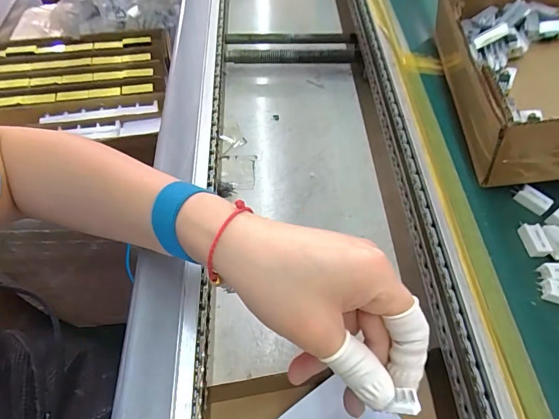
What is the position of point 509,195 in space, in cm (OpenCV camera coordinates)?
(19.5, -1.1, 33.7)

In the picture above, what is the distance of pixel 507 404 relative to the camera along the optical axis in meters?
0.243

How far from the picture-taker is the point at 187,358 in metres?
0.252

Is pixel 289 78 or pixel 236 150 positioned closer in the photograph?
pixel 236 150

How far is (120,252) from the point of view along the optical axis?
683 mm

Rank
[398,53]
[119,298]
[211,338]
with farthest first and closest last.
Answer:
[119,298] > [398,53] > [211,338]

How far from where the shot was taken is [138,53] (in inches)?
24.07

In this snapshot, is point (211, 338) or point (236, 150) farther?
point (236, 150)

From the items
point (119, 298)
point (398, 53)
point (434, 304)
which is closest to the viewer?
point (434, 304)

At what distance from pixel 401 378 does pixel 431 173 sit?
0.690 feet

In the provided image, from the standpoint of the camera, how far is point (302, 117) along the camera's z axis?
21.94 inches

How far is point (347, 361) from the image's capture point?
18.8cm

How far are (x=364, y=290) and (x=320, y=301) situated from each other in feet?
0.070

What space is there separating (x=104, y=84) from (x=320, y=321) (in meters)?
0.531

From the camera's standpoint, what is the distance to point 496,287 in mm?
280

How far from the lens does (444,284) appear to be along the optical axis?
302 millimetres

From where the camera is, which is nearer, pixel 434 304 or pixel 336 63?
pixel 434 304

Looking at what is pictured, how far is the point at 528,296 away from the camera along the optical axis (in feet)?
0.926

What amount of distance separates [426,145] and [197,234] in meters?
0.259

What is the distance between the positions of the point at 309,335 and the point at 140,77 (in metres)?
0.515

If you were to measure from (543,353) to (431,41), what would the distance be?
34.9cm

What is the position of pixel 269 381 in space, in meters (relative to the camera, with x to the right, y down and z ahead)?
(-0.009, 0.146, 0.322)

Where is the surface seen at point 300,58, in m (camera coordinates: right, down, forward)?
(0.031, -0.224, 0.593)
